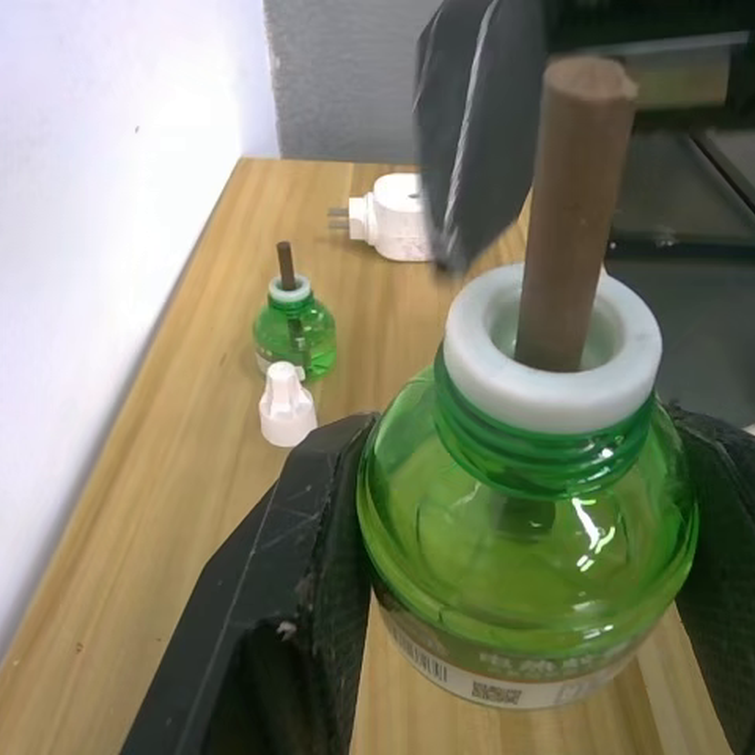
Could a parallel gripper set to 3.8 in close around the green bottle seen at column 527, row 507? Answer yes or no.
yes
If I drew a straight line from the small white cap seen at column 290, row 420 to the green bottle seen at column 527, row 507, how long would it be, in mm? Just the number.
239
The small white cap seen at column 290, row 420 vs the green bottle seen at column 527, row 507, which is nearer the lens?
green bottle
